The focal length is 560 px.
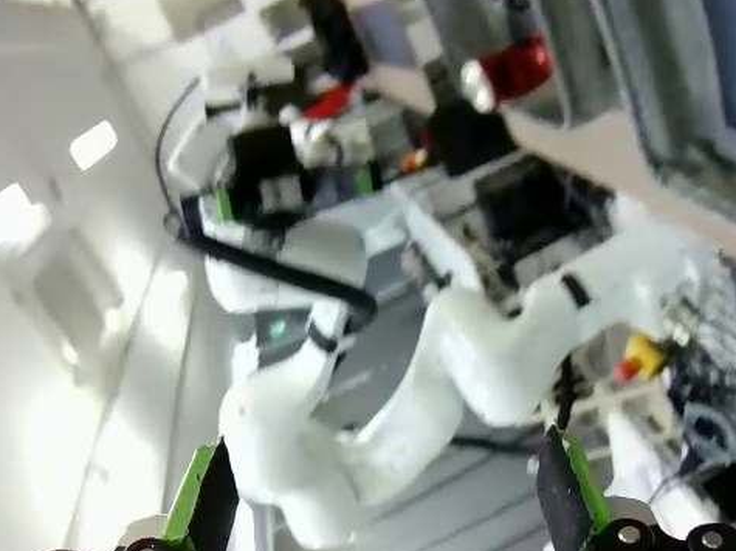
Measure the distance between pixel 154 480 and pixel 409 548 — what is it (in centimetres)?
177.2

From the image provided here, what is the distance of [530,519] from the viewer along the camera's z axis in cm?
340.4

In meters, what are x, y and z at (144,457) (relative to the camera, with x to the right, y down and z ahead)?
(-1.147, 0.935, 2.674)

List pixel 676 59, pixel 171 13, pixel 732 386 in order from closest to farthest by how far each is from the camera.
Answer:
pixel 676 59
pixel 732 386
pixel 171 13

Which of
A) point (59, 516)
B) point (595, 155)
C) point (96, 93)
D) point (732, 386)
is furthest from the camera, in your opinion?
point (96, 93)

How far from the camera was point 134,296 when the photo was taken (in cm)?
352.0

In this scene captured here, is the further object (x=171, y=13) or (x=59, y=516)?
(x=171, y=13)

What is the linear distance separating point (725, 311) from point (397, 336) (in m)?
4.386

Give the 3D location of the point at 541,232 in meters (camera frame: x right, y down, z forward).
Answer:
(0.910, -0.228, 2.886)

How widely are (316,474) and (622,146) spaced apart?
1.892 ft

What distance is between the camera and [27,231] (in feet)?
8.382

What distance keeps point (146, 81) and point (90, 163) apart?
82.20 inches

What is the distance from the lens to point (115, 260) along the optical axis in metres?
3.496

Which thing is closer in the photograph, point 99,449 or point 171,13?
point 99,449

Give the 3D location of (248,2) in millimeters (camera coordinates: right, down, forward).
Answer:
(-1187, -2823, 5294)

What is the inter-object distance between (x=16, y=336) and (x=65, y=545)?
0.918 m

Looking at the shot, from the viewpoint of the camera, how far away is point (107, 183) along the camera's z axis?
3.928 meters

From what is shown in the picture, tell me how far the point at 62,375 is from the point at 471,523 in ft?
8.800

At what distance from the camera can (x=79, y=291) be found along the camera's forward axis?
2828 mm

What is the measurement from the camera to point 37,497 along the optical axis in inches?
69.06

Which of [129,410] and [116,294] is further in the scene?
[116,294]

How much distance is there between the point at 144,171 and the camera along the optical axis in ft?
16.286

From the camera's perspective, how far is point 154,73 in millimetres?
5427
